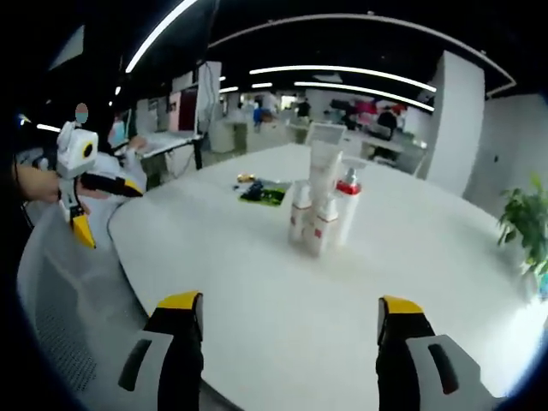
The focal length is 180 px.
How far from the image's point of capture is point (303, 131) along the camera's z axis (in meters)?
2.66

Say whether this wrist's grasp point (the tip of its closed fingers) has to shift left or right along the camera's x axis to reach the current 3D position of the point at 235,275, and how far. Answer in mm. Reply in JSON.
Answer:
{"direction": "left", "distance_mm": 89}

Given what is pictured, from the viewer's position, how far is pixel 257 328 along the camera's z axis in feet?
0.65

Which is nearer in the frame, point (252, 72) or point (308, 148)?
point (308, 148)

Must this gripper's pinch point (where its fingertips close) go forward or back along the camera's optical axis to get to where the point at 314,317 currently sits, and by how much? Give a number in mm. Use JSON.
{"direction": "forward", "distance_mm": 88}

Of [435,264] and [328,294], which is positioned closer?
[328,294]

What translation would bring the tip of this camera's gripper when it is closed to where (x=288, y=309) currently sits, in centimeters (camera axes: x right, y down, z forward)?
(-0.4, 7.6, 9.8)

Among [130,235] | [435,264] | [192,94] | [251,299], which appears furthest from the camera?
[192,94]

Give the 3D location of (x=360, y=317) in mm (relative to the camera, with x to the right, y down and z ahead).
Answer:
(110, 147, 212)

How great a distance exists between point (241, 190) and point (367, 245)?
37.7 cm

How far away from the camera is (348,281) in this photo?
0.886 feet

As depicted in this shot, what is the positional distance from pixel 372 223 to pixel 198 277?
40.1 centimetres

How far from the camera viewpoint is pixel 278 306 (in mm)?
228

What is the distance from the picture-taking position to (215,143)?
3448mm

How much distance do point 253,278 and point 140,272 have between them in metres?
0.21

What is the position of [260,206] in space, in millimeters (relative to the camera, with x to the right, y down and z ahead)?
(-59, -18, 454)

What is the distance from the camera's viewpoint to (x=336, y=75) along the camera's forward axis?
317.7 cm

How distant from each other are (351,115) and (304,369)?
4.30m

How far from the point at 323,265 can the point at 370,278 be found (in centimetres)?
8.8

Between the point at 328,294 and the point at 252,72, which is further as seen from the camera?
the point at 252,72

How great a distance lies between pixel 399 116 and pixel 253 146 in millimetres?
3321

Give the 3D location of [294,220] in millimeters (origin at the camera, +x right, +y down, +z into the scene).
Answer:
(19, 11, 314)

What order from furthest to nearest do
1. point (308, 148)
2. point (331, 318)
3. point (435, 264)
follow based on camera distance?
point (308, 148)
point (435, 264)
point (331, 318)

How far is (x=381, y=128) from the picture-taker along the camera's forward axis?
10.058ft

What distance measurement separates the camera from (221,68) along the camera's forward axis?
3475 millimetres

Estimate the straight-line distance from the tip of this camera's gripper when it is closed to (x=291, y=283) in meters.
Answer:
0.15

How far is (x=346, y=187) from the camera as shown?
0.28 m
